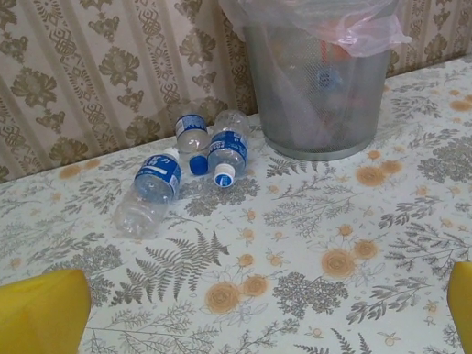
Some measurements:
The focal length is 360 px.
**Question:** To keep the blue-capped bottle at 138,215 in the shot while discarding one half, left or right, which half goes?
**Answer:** Right

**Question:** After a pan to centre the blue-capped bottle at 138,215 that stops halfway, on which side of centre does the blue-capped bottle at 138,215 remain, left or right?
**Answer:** Left

